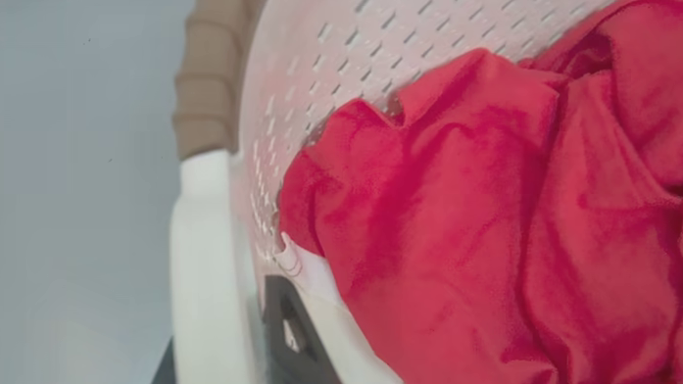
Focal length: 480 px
Query: How far is the spot at [101, 71] from me, looking through this camera? Reply in plain English.
Result: I'd say 223 mm.
Query: How far is the spot at [681, 56] from me, looking through this camera? Reply in plain English.
Result: I'd say 185 mm.
Query: How far is the spot at [420, 121] from me, looking through this camera? Reply in plain English.
Result: I'd say 181 mm.
Query: How far is the spot at [46, 98] from me, looking through this camera? Reply in plain English.
Result: I'd say 215 mm.
Query: How far is the spot at [409, 223] from me, looking through this camera? Reply in plain English.
Result: I'd say 172 mm.
